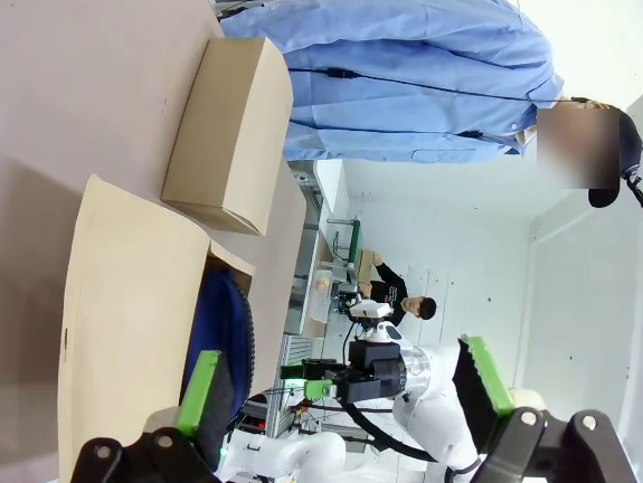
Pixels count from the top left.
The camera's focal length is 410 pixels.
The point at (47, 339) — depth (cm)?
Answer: 30.3 centimeters
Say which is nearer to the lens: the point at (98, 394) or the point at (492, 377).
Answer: the point at (492, 377)
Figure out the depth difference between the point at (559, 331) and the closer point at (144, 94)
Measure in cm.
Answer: 254.0 centimeters
